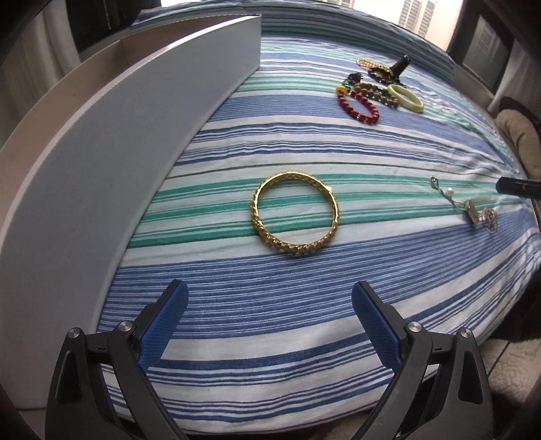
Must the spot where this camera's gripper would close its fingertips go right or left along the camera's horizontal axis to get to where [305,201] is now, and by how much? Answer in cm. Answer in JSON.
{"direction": "right", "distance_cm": 2.9}

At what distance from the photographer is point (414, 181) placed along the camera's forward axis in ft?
0.577

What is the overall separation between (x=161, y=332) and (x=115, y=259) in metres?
0.084

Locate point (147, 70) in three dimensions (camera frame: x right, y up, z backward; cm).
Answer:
(-7.8, 9.9, -9.0)

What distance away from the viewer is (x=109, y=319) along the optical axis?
106 millimetres

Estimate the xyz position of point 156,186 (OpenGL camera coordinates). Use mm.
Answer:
(-93, 31, -153)

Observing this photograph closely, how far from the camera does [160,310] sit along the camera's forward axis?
0.079 meters

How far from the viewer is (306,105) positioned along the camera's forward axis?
0.221 m

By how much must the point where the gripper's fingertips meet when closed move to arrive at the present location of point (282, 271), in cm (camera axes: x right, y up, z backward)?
(1.0, 0.4, -0.1)

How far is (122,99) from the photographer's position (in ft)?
0.276

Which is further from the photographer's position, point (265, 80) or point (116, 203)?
point (265, 80)

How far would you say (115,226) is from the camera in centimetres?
11.7

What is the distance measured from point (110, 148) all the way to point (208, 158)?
0.300 feet

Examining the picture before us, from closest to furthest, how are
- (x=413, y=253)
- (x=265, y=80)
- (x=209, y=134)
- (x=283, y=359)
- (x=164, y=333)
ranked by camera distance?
(x=164, y=333) < (x=283, y=359) < (x=413, y=253) < (x=209, y=134) < (x=265, y=80)

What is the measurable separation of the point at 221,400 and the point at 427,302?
0.164 metres

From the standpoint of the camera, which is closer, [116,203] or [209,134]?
[116,203]

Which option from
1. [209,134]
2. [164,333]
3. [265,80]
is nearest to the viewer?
[164,333]

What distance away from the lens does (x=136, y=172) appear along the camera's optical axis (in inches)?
4.88

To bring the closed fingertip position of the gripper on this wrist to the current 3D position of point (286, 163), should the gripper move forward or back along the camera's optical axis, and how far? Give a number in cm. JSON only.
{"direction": "forward", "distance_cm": 4.3}

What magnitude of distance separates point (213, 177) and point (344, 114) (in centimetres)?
17.6

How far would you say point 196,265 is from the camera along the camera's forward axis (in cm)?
13.0

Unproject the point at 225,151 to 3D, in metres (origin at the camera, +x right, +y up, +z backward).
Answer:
(-0.039, 0.065, -0.177)

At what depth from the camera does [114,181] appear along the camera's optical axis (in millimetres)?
105

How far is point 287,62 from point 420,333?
15.99 inches

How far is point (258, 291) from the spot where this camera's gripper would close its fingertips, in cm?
1.1

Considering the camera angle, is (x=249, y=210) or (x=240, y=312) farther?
(x=249, y=210)

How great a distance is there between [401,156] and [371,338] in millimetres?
199
